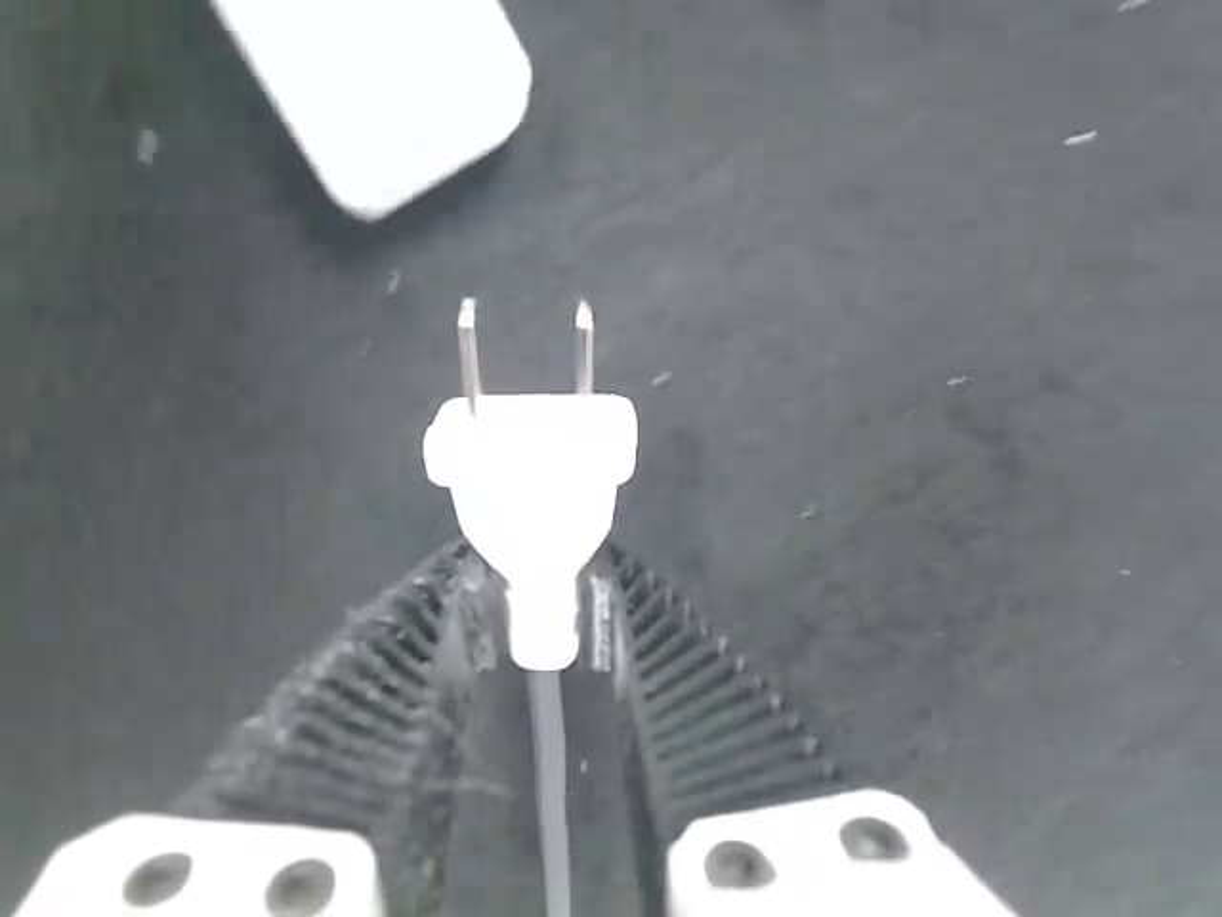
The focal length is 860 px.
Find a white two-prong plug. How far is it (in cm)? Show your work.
Location: (531, 467)
Endpoints: (423, 448), (614, 502)
Span in pixels = sqrt((614 - 423)^2 + (502 - 448)^2) = 198 px
Actual span ≈ 2.6 cm
Depth = focal length * actual span / span in pixels = 860 * 2.6 / 198 = 11.3 cm
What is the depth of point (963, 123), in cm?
15.0
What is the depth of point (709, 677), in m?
0.10
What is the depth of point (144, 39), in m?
0.13
